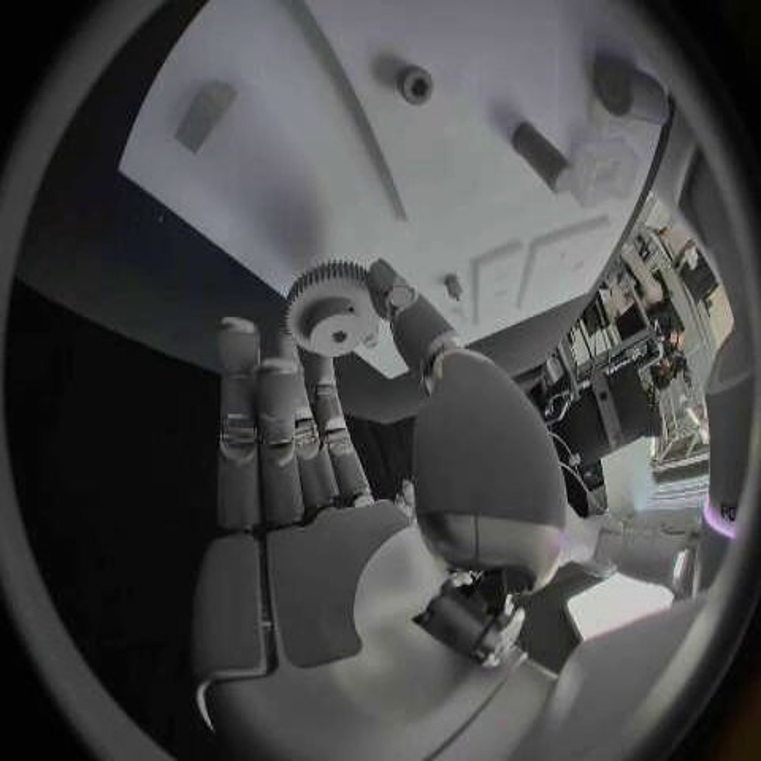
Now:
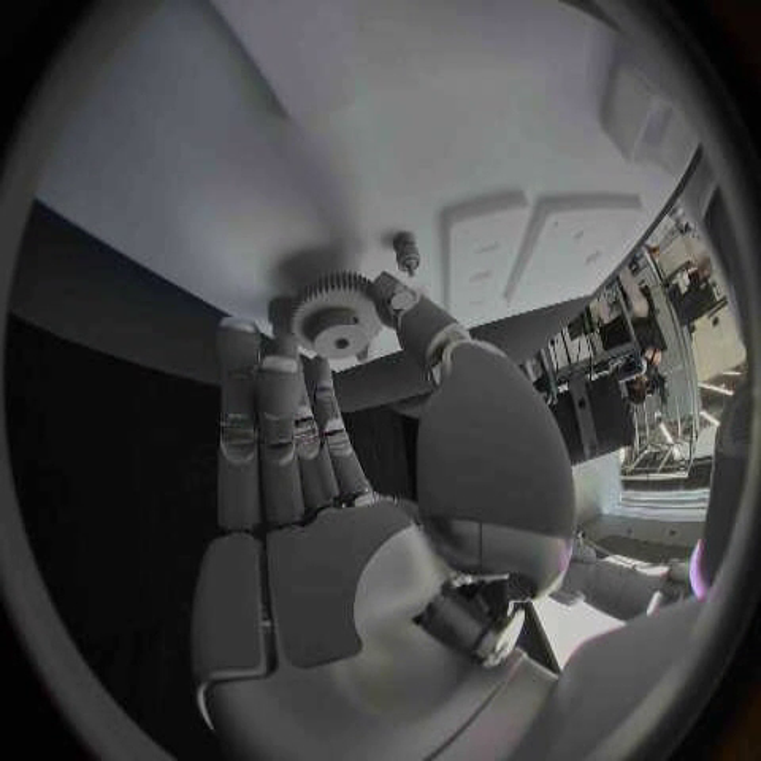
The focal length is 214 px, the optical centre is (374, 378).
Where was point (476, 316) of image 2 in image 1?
[498, 324]
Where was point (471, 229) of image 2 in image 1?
[491, 268]
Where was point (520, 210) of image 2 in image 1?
[520, 251]
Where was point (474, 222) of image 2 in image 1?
[493, 264]
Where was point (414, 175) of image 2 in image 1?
[459, 243]
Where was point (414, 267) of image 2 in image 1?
[458, 293]
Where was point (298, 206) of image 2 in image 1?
[394, 263]
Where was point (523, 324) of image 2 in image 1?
[536, 325]
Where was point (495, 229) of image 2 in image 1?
[505, 265]
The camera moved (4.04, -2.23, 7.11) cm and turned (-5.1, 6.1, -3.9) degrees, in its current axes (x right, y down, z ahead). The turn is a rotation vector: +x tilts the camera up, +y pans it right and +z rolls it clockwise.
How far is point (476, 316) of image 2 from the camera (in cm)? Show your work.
Same point in image 1: (498, 324)
Lens distortion: too large to triangulate
Depth by eye ≈ 21.5 cm
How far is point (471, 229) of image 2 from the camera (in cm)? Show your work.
Same point in image 1: (491, 268)
Lens distortion: too large to triangulate
Depth by eye ≈ 10.3 cm
